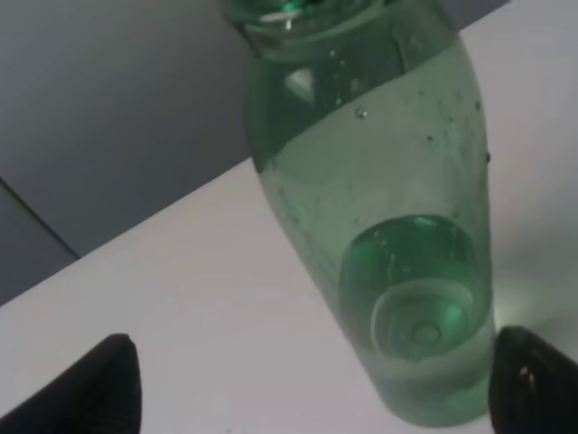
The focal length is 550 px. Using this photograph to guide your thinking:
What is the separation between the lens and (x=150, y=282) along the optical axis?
34.9cm

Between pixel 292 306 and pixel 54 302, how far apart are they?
0.169 meters

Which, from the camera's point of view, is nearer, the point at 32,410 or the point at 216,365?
the point at 32,410

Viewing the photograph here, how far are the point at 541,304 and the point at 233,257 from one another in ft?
0.573

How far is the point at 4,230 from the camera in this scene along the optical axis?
0.468 metres

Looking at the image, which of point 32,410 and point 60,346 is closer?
point 32,410

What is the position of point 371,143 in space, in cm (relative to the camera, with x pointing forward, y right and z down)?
(12.9, 1.8, -1.8)

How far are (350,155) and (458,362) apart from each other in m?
0.105

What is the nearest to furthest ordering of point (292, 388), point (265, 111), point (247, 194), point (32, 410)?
point (32, 410)
point (265, 111)
point (292, 388)
point (247, 194)

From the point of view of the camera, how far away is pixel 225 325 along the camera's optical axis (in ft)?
1.010

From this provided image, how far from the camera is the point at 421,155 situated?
5.32 inches

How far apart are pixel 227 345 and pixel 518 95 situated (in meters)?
0.237

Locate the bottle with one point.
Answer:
(379, 227)

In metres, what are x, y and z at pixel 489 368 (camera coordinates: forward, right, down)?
(0.215, 0.076, 0.057)

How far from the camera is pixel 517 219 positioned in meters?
0.290

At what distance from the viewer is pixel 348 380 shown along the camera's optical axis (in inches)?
10.39

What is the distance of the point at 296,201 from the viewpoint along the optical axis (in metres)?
0.145

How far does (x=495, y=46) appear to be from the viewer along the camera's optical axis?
1.277 feet
